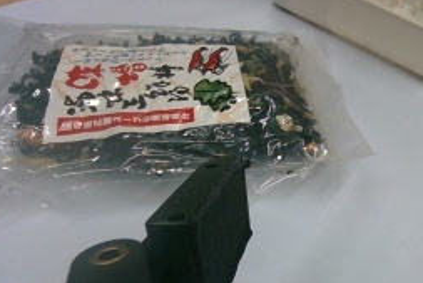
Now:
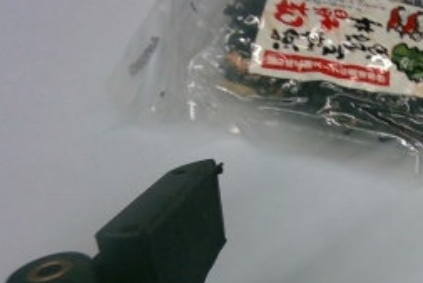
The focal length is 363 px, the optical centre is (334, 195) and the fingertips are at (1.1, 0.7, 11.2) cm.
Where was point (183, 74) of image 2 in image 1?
out of view
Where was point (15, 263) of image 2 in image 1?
out of view
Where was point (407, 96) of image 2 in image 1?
[213, 125]
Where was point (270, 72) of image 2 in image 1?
[66, 138]
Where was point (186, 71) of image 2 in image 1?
out of view
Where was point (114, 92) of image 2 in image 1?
out of view
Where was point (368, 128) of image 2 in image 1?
[180, 165]
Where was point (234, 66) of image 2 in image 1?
[25, 141]
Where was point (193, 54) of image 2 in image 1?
out of view
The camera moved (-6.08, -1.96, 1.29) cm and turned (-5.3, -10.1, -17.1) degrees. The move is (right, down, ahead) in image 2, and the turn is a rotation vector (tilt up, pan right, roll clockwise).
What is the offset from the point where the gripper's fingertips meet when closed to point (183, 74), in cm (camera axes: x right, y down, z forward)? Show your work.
In image 1: out of view, so can't triangulate
Estimated depth ≈ 20.7 cm
Right of the camera = (x − centre x) × depth / focal length = (183 − 334) × 20.7 / 363 = -8.6 cm
Down from the camera = (y − centre y) × depth / focal length = (74 − 195) × 20.7 / 363 = -6.9 cm
Offset = (right, down, depth) − fingertips = (-8.6, -6.9, 20.7) − (1.1, 0.7, 11.2) = (-9.7, -7.6, 9.5) cm
Would closing now pinch that exact spot? no
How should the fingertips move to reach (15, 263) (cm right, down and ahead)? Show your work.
In image 1: out of view, so can't triangulate
Estimated depth ≈ 15.6 cm
Right of the camera = (x − centre x) × depth / focal length = (15 − 334) × 15.6 / 363 = -13.7 cm
Down from the camera = (y − centre y) × depth / focal length = (263 − 195) × 15.6 / 363 = 2.9 cm
Offset = (right, down, depth) − fingertips = (-13.7, 2.9, 15.6) − (1.1, 0.7, 11.2) = (-14.8, 2.2, 4.4) cm
Would closing now pinch that exact spot? no
